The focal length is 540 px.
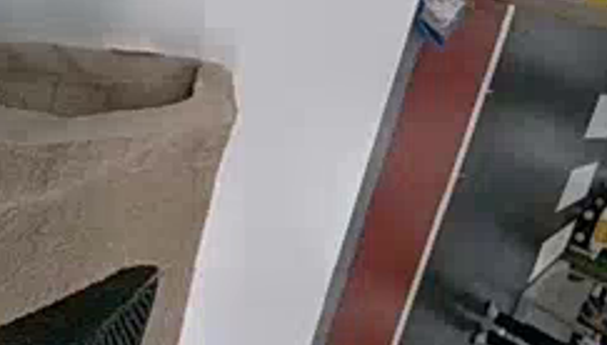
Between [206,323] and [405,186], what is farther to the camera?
[405,186]

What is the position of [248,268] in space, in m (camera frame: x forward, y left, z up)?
(0.463, 0.043, -0.078)

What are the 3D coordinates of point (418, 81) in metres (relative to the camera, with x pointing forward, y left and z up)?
(2.298, -0.502, 0.397)

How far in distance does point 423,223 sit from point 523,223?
249.7 centimetres

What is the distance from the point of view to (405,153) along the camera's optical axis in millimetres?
2490

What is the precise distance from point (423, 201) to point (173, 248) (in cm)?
262.2

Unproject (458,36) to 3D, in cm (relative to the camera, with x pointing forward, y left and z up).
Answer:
(242.8, -72.6, 63.8)

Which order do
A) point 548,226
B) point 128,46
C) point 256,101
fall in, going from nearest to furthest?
point 128,46, point 256,101, point 548,226

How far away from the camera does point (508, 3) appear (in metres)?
2.742

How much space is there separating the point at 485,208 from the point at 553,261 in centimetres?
434.5

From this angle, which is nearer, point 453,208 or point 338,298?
point 338,298

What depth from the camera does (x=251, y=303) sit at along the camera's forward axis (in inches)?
19.06

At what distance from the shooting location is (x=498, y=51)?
2889 millimetres

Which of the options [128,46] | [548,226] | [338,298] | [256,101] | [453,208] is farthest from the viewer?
[548,226]

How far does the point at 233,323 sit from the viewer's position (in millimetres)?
478

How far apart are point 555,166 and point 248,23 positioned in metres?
5.552

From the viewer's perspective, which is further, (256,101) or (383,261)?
(383,261)

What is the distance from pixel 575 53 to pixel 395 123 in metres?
2.861

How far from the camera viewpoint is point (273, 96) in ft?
1.318

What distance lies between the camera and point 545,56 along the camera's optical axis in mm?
3622

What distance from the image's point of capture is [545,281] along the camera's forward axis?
721.8cm

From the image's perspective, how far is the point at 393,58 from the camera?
1.625 ft

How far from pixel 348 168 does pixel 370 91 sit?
0.077m
